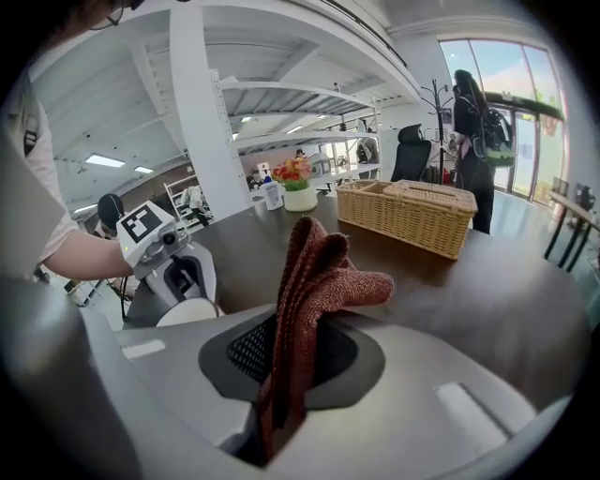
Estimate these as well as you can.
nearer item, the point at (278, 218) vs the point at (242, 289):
point at (242, 289)
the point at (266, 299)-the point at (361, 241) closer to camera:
point at (266, 299)
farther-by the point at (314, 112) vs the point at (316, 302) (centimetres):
151.5
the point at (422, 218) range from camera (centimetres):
21.3
